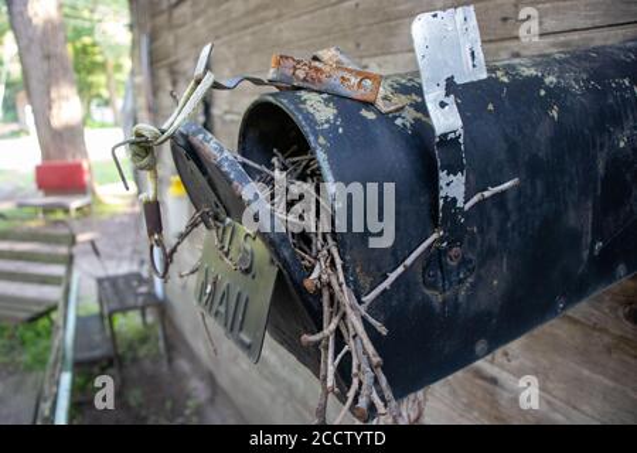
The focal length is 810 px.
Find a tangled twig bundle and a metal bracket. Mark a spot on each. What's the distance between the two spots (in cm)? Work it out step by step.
Tangled twig bundle: at (331, 297), depth: about 63.3 cm
Metal bracket: at (438, 85), depth: about 63.6 cm
Difference in the image plane: about 18.7 cm
Depth difference = 63.6 - 63.3 = 0.3 cm
Total distance = sqrt(difference in the image plane^2 + depth difference^2) = sqrt(18.7^2 + 0.3^2) = 18.7 cm
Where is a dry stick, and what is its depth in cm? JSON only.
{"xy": [431, 242], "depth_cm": 64.7}
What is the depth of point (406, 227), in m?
0.640
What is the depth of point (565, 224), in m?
0.727
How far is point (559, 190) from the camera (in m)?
0.709
